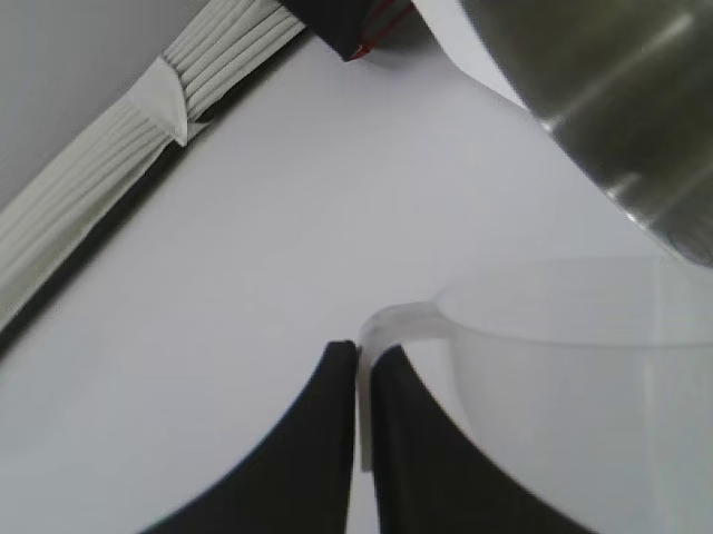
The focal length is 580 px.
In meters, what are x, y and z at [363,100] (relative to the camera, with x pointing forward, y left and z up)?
(0.921, 0.000, 0.243)

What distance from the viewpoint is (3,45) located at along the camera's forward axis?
1031mm

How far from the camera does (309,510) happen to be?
0.212 ft

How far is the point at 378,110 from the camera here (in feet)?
2.878

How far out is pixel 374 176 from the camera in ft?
2.528

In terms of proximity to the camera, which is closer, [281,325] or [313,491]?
[313,491]

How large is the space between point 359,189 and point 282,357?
9.94 inches

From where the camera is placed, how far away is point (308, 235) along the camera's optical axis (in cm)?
75.9

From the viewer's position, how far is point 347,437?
0.282 feet

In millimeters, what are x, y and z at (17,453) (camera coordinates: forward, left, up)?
(832, 497, -289)

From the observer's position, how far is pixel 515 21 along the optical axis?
228 mm

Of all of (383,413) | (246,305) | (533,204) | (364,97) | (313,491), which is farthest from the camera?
(364,97)

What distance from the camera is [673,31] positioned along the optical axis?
0.211 metres

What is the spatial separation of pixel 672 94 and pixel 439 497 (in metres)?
0.199

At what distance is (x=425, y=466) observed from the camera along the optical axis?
7.6cm

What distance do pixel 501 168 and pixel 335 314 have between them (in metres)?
0.248

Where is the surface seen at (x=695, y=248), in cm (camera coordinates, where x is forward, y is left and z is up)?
(20.7, -11.9, 0.1)

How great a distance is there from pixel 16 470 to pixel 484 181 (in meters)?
0.749

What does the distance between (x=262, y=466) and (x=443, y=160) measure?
2.182ft

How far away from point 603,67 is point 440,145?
521mm

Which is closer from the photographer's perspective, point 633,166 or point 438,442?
point 438,442

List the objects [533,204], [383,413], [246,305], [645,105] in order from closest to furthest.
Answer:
[383,413] → [645,105] → [533,204] → [246,305]

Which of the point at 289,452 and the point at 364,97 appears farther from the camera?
the point at 364,97
